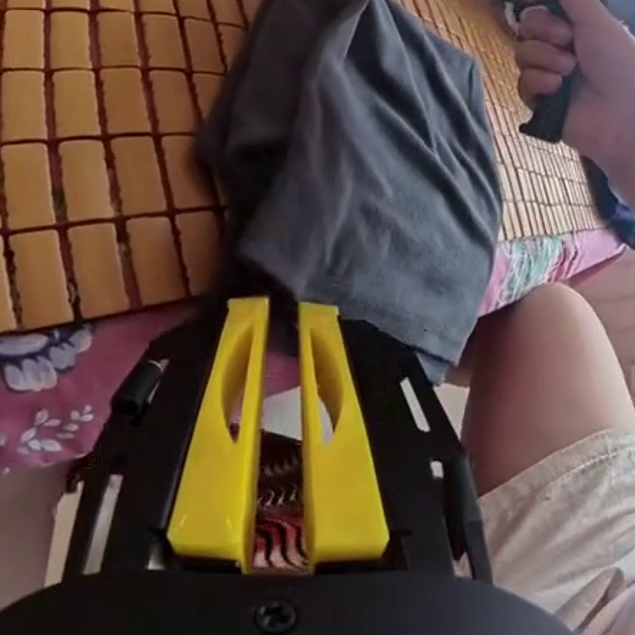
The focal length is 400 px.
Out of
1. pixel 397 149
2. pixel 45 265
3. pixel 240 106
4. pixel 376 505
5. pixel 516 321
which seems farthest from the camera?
pixel 516 321

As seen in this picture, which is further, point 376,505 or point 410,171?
point 410,171

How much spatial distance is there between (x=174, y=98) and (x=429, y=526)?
27.4cm

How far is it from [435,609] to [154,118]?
273mm

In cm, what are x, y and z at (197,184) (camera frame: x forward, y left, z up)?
(23.9, 7.6, 8.4)

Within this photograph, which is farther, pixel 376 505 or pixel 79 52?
pixel 79 52

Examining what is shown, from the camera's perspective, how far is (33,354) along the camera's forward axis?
0.612 feet

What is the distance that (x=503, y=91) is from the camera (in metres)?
0.59

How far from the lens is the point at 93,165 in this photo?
199 millimetres

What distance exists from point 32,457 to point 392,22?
46.9 centimetres

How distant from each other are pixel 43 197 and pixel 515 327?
0.60 metres

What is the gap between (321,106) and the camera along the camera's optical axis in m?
0.25

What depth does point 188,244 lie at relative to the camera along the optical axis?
0.762ft

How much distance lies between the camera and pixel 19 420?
0.19m

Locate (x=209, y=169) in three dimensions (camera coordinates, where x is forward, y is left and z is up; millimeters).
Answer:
(246, 70, 96)

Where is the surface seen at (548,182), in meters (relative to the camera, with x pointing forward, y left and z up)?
(0.645, -0.426, 0.240)

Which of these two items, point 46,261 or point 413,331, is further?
point 413,331

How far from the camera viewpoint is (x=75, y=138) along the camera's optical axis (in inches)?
7.65

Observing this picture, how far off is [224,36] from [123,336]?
0.24 metres

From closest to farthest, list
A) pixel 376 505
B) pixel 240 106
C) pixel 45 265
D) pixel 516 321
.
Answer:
1. pixel 376 505
2. pixel 45 265
3. pixel 240 106
4. pixel 516 321

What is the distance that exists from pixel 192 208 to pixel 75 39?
0.14 metres

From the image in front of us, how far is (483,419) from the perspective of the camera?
1.653 ft

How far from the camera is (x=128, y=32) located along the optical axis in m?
0.21
